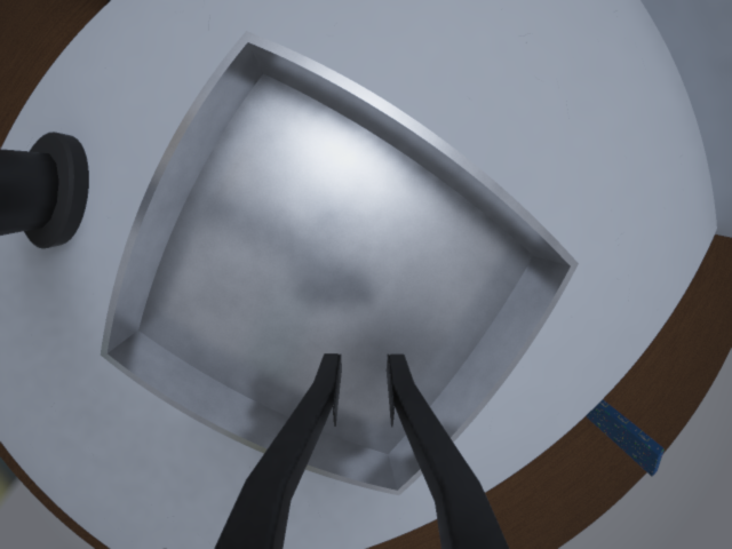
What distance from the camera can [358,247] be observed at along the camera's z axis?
173 millimetres

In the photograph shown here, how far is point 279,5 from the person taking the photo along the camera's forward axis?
0.133 m

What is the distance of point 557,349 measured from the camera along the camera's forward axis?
215 millimetres

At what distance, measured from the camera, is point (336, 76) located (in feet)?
0.375

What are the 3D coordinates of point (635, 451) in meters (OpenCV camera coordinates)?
(1.276, 0.837, 0.797)

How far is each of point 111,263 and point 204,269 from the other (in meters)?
0.082

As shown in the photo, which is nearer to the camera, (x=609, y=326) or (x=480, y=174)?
(x=480, y=174)

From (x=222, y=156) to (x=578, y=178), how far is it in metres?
0.255

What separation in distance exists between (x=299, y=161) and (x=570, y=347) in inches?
10.38

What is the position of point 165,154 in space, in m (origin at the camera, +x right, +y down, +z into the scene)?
(-0.097, -0.058, 0.112)

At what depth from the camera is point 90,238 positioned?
0.150 metres

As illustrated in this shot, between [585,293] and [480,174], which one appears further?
[585,293]

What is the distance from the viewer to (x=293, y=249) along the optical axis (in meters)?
0.168

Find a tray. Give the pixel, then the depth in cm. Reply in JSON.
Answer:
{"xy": [324, 262], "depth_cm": 17.2}

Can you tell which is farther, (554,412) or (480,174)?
(554,412)

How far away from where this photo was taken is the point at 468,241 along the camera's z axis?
180 millimetres

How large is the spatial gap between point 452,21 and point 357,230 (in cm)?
16.8

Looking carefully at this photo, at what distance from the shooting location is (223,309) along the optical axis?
171mm
